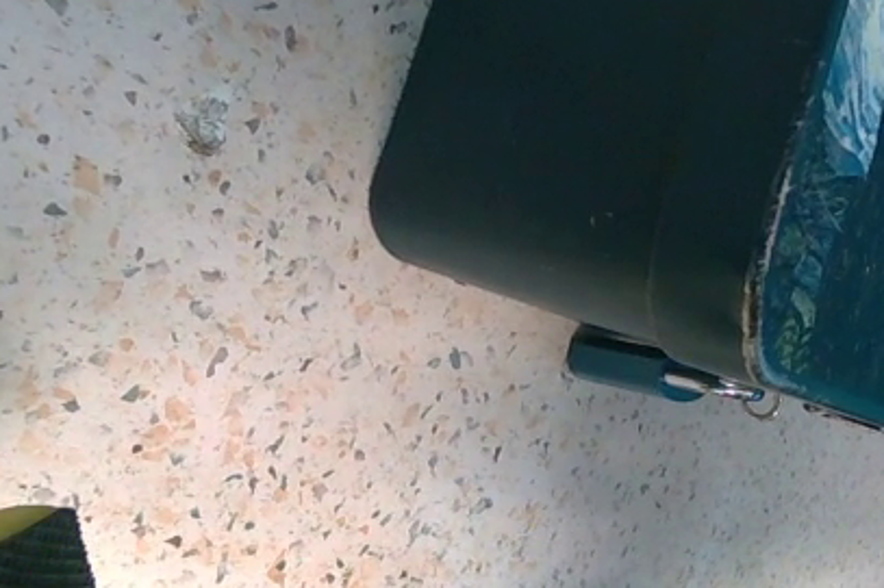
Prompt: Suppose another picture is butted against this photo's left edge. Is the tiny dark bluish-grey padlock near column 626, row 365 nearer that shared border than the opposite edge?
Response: No.

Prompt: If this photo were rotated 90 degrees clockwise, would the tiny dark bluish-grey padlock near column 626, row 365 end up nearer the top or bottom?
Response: Bottom.

